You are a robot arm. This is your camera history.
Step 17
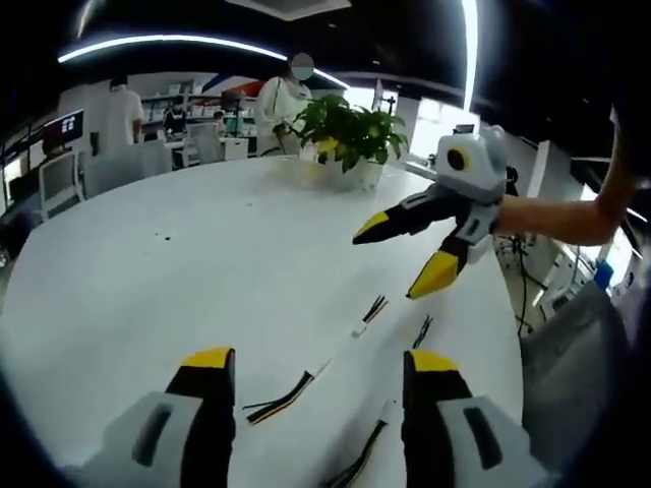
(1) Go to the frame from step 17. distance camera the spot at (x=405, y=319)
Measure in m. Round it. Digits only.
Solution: 0.24
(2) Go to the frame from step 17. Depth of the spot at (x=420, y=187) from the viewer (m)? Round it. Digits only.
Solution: 1.09
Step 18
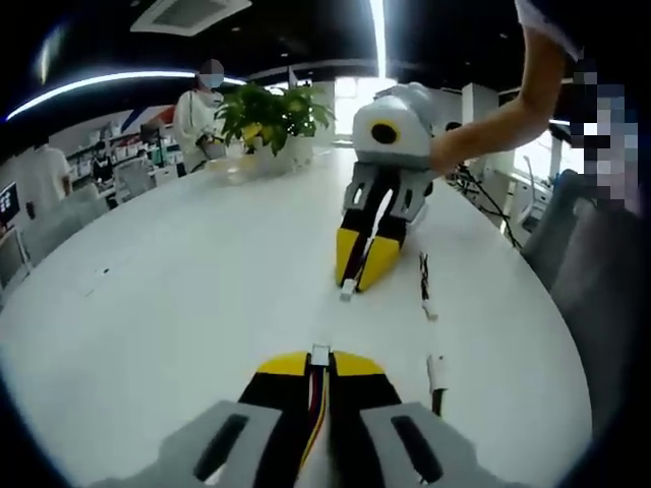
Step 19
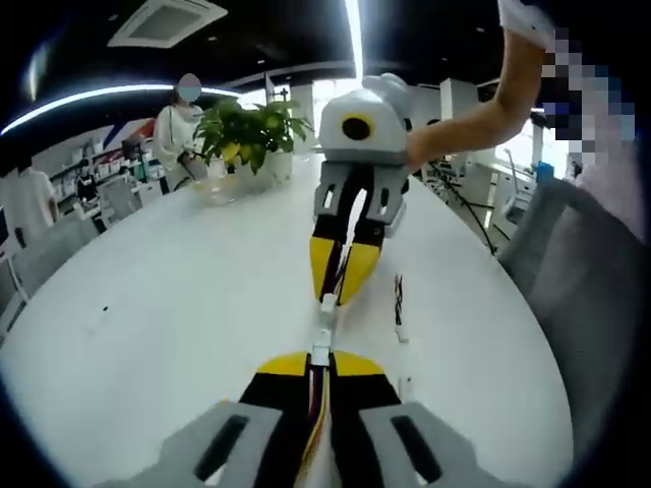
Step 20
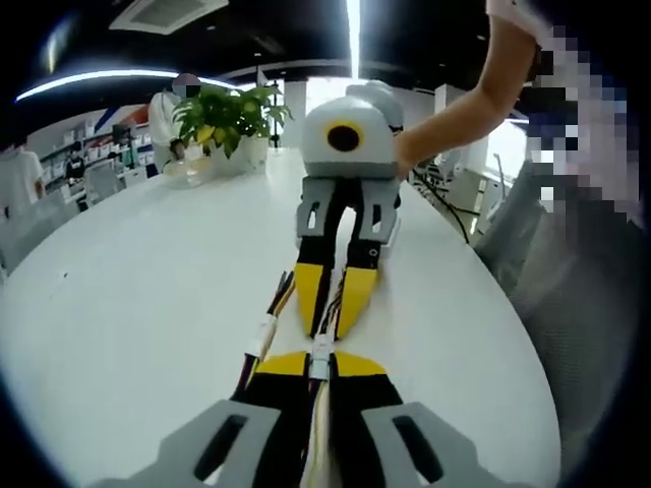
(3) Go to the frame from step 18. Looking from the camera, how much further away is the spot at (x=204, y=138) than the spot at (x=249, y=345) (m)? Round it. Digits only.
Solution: 0.87
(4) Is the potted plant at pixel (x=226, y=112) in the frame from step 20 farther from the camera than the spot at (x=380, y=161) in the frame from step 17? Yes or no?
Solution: No.
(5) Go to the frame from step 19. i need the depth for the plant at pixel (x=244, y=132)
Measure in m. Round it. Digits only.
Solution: 0.51
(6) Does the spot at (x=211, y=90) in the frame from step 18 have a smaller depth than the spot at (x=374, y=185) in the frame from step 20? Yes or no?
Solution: No.
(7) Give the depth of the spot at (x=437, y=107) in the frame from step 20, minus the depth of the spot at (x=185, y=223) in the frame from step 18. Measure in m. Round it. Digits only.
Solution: 3.24
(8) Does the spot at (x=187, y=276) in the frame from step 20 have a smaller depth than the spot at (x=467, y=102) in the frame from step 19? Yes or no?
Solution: Yes.
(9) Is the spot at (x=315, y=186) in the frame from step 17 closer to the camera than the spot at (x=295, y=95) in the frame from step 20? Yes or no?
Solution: Yes.
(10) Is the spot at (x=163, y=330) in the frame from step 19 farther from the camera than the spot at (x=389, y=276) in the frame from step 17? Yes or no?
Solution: No.
